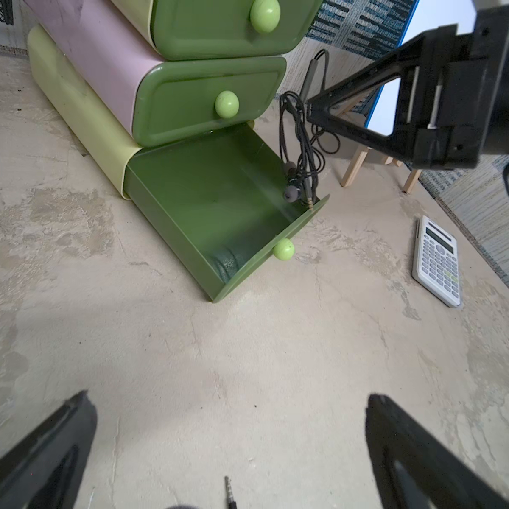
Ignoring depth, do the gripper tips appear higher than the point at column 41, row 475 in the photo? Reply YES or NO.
YES
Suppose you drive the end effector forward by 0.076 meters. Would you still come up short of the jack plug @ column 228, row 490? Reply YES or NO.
NO
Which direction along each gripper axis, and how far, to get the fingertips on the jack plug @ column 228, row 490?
0.003 meters to the left, 0.156 meters down and 0.049 meters forward
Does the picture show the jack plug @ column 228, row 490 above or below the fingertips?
below
